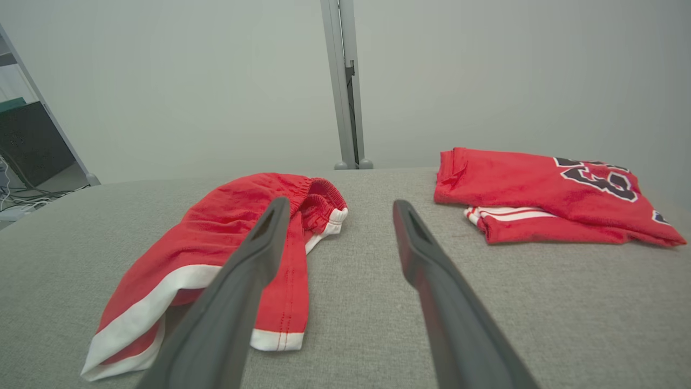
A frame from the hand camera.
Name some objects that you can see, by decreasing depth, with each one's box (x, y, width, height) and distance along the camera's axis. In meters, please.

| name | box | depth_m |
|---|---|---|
| folded red jersey | [434, 148, 252, 98] | 0.284 |
| folded red jersey | [82, 173, 266, 207] | 0.182 |

